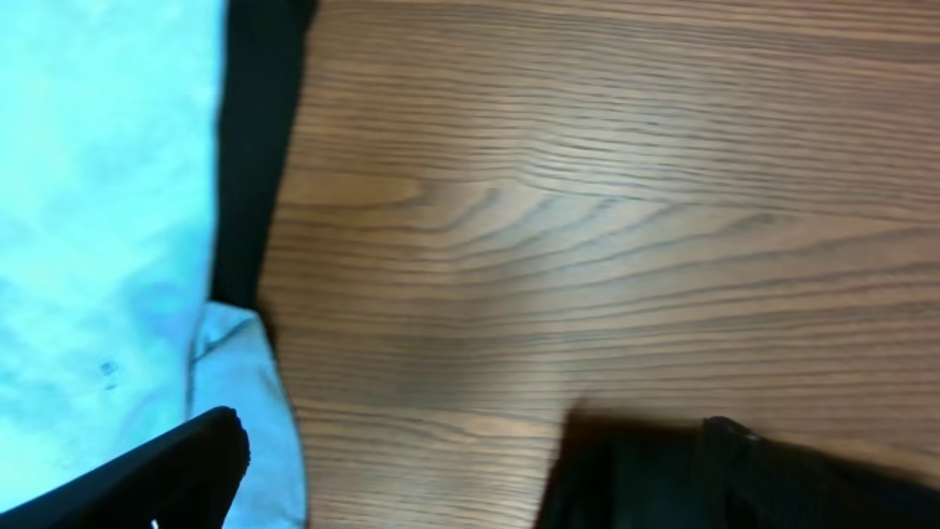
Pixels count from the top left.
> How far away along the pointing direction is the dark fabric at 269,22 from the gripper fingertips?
Roughly 17.8 centimeters.
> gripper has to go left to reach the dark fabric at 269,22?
Yep.
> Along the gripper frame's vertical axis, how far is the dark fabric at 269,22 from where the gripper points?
Up 7.7 centimeters.
